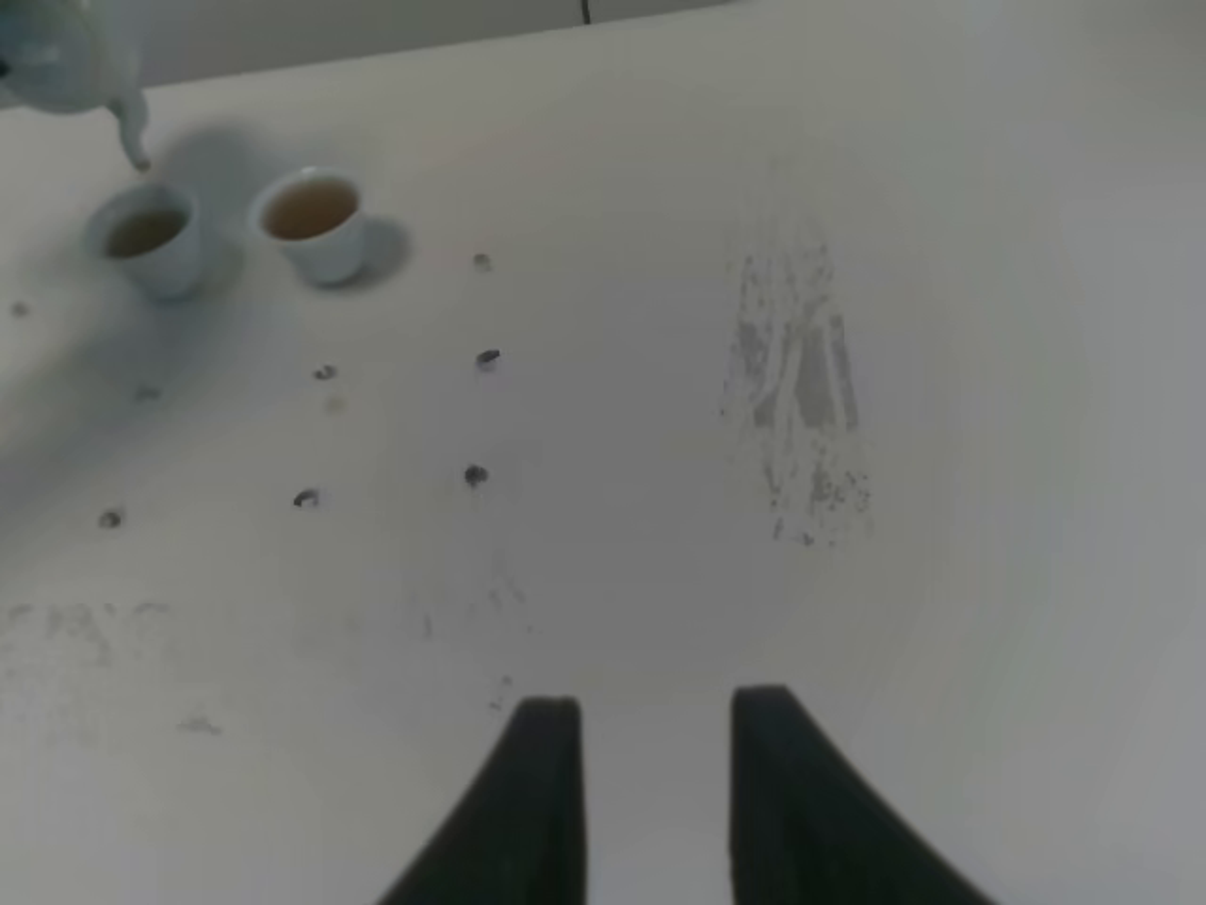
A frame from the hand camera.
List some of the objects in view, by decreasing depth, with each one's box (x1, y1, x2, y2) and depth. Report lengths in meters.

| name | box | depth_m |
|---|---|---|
| small white cup | [85, 183, 204, 300] | 0.581 |
| small white cup | [249, 166, 366, 287] | 0.567 |
| white teapot | [0, 0, 149, 170] | 0.504 |

